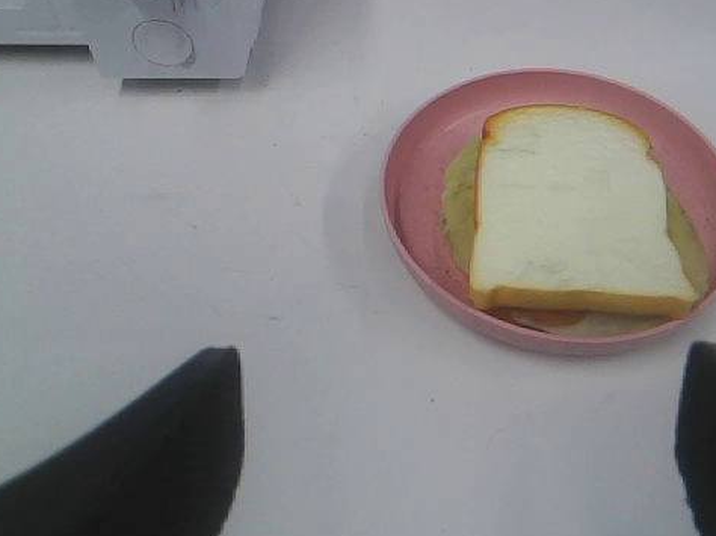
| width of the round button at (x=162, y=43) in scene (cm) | 3.6 |
